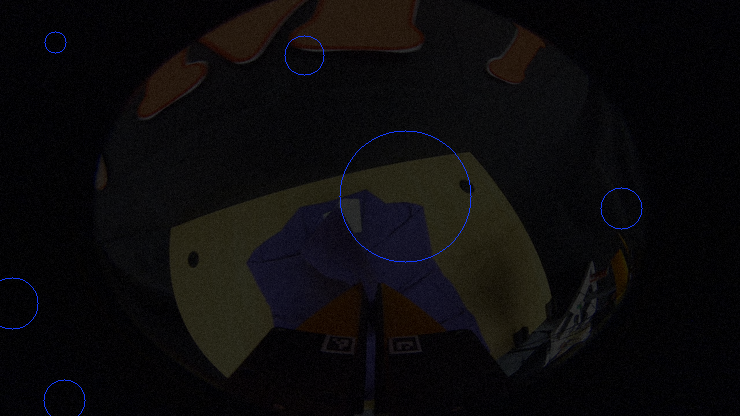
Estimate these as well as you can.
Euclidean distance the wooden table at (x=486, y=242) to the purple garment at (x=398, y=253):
0.265 m
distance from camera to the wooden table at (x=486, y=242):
0.441 m
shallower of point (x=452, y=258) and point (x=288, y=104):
point (x=288, y=104)
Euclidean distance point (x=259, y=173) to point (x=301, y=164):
0.102 m
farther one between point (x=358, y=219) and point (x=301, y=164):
point (x=358, y=219)
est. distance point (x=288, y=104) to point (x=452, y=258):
0.500 m
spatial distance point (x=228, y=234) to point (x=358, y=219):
0.382 m
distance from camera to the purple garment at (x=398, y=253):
0.411 m
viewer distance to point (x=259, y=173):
0.355 m
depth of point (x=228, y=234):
0.413 m
